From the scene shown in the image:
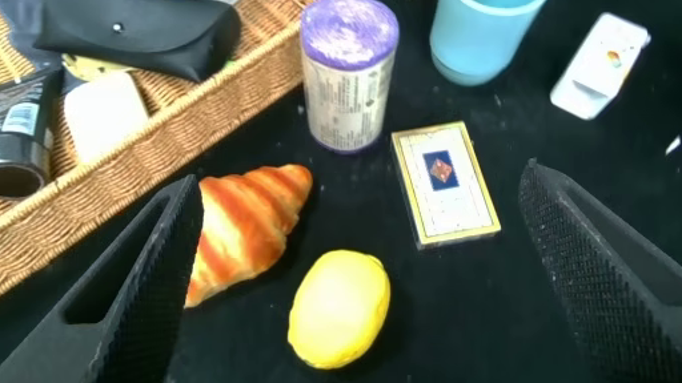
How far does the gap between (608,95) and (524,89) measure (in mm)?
69

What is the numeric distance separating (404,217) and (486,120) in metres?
0.121

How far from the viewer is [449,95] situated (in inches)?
15.60

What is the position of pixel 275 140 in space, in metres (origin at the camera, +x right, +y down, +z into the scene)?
(-0.058, -0.045, 0.376)

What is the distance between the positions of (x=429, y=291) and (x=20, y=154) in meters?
0.322

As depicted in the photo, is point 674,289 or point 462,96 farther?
point 462,96

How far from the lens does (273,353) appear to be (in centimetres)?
30.1

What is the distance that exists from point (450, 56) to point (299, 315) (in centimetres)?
24.9

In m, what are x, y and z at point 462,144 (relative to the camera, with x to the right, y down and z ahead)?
(0.099, -0.038, 0.355)

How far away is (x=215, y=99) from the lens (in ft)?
1.093

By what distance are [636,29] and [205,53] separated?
36.6cm

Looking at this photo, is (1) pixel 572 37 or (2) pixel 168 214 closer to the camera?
(2) pixel 168 214

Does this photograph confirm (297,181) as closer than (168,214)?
No

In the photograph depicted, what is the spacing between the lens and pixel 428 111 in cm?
38.9

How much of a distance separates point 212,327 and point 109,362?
260 mm

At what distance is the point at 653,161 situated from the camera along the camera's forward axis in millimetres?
367

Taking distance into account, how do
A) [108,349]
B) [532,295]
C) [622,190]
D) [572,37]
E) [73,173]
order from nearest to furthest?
1. [108,349]
2. [73,173]
3. [532,295]
4. [622,190]
5. [572,37]

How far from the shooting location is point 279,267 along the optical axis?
0.327 m

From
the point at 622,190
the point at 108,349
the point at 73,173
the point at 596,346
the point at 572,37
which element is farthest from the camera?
the point at 572,37

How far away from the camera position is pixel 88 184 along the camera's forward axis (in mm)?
302

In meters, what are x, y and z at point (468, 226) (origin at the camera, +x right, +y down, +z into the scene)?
(0.095, 0.026, 0.325)

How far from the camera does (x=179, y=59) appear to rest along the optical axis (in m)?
0.354

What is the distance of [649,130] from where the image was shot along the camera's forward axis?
0.380 m
